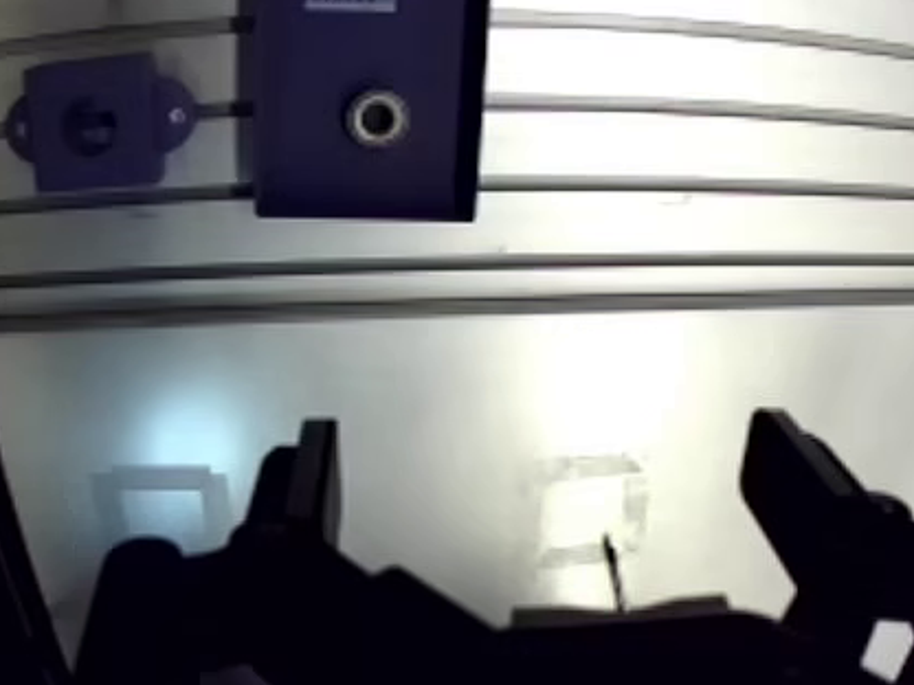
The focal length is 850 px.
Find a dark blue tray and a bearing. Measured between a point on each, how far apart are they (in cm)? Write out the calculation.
Dark blue tray: pixel (315, 161), depth ≈ 48.2 cm
Bearing: pixel (379, 121), depth ≈ 47.2 cm
Difference across the image ≈ 4.3 cm
Depth difference = 48.2 − 47.2 = 1.0 cm
Straight-line distance = √(difference across the image² + depth difference²) = √(4.3² + 1.0²) = 4.4 cm
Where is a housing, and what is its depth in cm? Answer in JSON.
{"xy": [95, 121], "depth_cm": 44.9}
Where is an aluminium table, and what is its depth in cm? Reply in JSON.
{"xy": [726, 356], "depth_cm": 54.2}
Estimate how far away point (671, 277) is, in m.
0.53
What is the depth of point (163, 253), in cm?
50.6
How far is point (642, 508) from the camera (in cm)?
59.0
